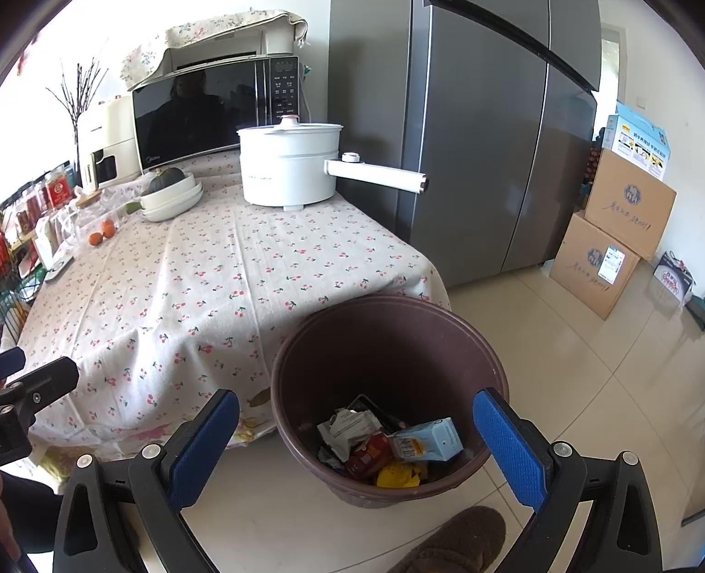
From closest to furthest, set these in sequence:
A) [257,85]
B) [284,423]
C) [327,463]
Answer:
[284,423]
[327,463]
[257,85]

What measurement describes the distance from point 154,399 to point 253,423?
15.4cm

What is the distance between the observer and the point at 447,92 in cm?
44.2

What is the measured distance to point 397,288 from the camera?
37.9 centimetres

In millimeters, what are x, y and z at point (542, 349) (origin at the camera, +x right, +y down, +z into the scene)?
(545, 169, 660)

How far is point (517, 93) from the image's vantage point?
0.49m

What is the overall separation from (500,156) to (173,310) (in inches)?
29.31

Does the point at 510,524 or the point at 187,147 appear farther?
the point at 187,147

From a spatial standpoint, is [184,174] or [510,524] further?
[184,174]

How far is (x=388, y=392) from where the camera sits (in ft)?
1.56

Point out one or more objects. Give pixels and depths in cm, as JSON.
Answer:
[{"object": "grey fridge", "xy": [484, 139], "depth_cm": 53.8}, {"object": "yellow wrapper", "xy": [399, 476], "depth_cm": 36.1}, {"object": "red wrapper", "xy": [369, 455], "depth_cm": 37.5}, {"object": "light blue carton", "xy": [429, 441], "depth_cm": 29.7}, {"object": "brown round bin", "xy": [392, 350], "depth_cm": 41.5}]

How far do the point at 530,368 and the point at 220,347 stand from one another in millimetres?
709

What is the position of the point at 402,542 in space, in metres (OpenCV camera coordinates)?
(0.083, 0.426, 0.321)

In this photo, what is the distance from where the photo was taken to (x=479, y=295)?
83.3 cm

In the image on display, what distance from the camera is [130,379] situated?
251 mm

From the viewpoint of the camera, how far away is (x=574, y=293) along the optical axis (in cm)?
86.5

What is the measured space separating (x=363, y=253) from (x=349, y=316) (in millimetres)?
107

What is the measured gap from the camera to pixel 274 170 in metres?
0.51
